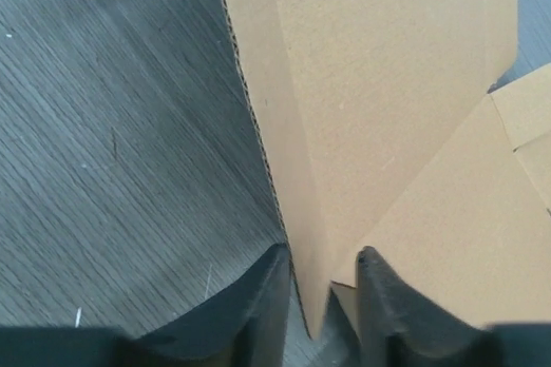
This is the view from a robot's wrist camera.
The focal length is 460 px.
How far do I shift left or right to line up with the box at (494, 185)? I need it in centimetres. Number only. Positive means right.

+12.8

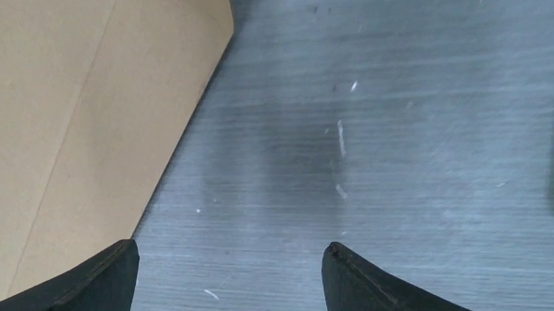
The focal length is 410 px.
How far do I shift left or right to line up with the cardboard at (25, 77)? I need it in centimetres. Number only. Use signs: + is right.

-11.7

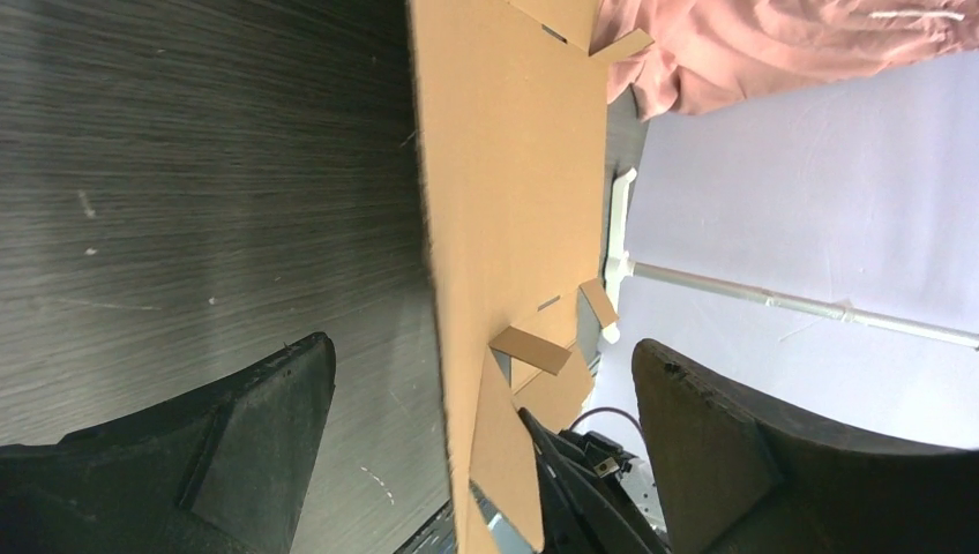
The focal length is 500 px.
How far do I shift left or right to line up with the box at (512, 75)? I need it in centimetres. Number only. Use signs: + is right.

+2.1

